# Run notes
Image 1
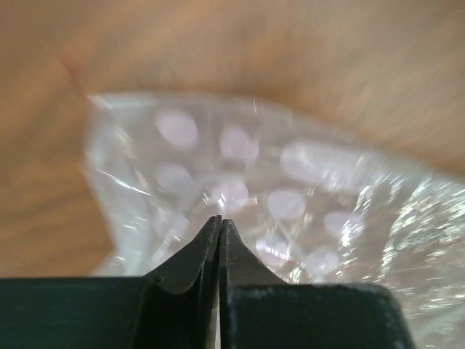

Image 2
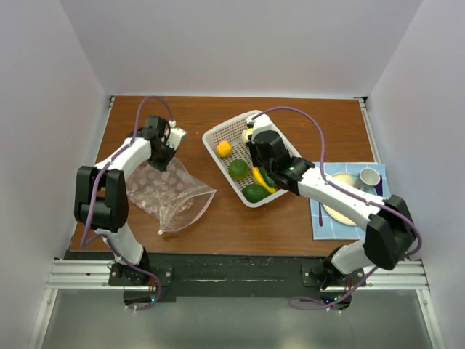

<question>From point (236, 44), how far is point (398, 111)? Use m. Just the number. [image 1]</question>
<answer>0.101</answer>
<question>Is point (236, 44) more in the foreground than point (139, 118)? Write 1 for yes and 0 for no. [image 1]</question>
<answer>1</answer>
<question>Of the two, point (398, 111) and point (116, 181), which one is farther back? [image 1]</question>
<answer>point (116, 181)</answer>
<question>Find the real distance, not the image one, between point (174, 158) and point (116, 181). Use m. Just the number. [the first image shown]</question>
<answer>0.050</answer>
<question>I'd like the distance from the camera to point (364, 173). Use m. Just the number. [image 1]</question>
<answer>0.182</answer>
